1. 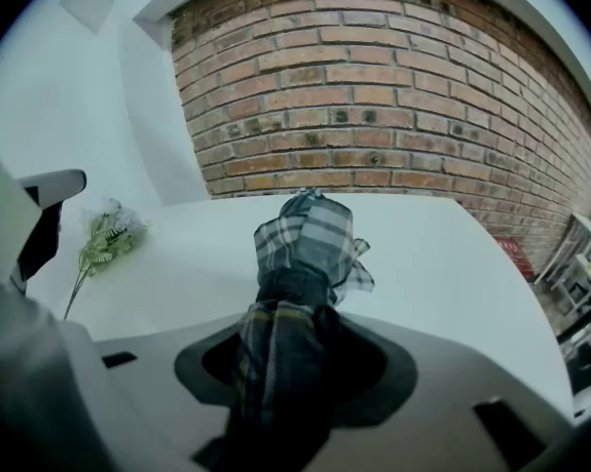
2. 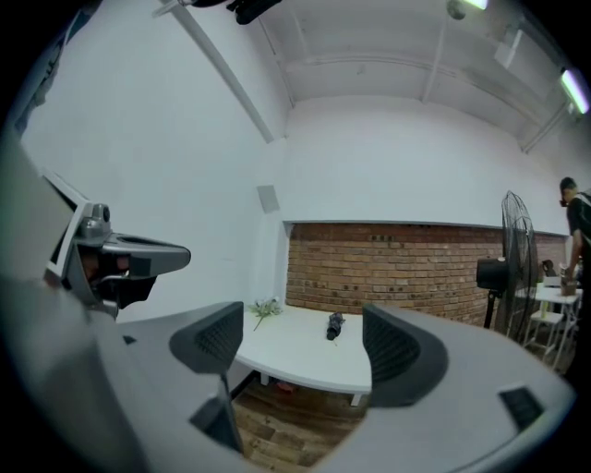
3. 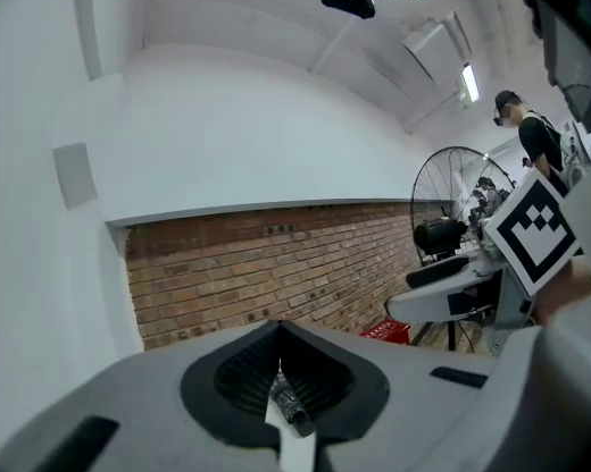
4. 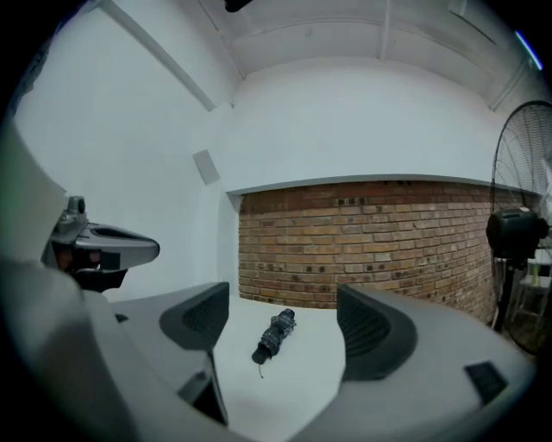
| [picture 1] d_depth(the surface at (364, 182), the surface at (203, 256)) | 0.268 m. |
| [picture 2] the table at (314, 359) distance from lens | 0.394 m. |
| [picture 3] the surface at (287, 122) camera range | 1.052 m. |
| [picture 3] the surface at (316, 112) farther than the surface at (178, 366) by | 1.236 m. |
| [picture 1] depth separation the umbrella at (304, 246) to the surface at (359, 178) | 0.354 m. |
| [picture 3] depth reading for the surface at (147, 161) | 0.561 m. |
